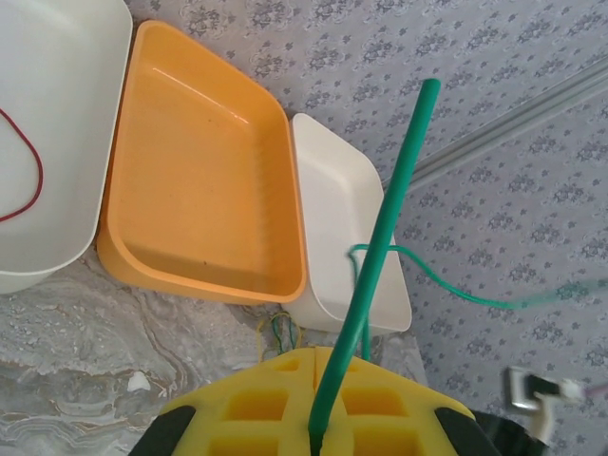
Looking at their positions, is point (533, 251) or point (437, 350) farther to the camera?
point (437, 350)

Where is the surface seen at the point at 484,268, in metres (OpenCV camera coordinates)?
(0.369, 0.084, 0.781)

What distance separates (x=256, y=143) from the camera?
0.615m

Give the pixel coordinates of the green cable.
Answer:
(387, 218)

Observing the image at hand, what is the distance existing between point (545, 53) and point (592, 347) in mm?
517

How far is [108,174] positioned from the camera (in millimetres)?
338

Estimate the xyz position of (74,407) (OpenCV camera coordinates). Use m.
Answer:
(-0.194, 0.148, 0.305)

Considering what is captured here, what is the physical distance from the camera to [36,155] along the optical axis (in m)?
0.356

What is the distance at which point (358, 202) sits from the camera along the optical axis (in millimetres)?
792

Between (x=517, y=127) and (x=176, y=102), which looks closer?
(x=176, y=102)

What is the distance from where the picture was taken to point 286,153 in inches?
22.50

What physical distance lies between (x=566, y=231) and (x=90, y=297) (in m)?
0.775

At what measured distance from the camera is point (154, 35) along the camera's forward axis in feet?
1.532

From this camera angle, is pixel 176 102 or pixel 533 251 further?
pixel 533 251

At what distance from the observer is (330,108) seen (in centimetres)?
68.6

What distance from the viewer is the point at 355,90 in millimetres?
654

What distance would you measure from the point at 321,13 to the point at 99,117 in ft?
1.066

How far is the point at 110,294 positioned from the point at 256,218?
0.774 ft
